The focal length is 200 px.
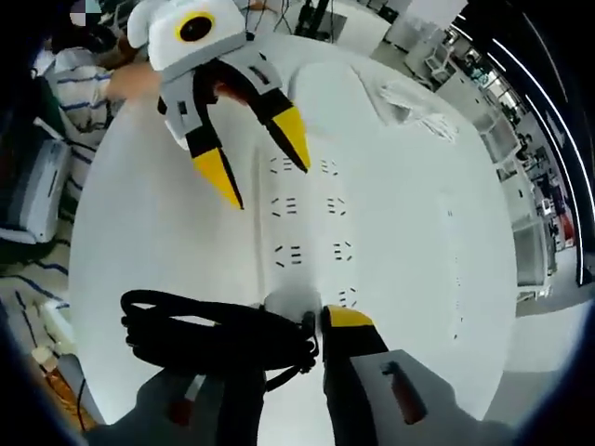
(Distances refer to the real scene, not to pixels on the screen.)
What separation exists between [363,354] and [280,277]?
112 mm

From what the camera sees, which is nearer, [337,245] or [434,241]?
[337,245]

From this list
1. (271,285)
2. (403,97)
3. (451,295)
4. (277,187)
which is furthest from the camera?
(403,97)

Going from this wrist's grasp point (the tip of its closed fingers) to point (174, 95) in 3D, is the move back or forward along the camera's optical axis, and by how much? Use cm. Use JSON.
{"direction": "back", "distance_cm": 2.0}

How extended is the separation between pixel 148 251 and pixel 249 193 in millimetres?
131

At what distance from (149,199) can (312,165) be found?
0.622ft

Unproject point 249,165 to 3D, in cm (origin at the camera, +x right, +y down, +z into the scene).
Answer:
(-5.3, -6.6, 21.8)

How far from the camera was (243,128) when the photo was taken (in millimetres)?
230

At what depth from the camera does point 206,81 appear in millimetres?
126

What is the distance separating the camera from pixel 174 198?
187 millimetres

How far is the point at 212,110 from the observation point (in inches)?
8.97

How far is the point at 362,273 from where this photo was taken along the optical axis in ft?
0.701

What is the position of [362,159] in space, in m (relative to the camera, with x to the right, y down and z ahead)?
(0.095, -0.090, 0.261)

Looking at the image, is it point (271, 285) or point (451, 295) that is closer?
point (271, 285)

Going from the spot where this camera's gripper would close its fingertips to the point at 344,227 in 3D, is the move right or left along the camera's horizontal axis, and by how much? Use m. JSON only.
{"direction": "right", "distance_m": 0.038}

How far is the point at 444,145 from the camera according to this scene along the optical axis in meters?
0.354

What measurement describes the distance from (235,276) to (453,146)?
572mm

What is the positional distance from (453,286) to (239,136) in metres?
0.407

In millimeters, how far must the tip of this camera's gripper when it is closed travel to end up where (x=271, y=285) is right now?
51

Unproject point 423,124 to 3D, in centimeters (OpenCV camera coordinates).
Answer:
(28.1, -21.7, 32.8)

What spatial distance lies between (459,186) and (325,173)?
35.7cm

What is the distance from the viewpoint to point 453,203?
298 millimetres

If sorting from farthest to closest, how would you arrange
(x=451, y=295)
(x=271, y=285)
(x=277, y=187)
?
(x=451, y=295) → (x=277, y=187) → (x=271, y=285)

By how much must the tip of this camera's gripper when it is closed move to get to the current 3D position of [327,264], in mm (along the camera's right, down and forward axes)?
(18, -17, 48)

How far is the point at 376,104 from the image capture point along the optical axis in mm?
316

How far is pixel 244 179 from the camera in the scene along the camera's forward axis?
212 mm

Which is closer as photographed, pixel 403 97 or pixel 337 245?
pixel 337 245
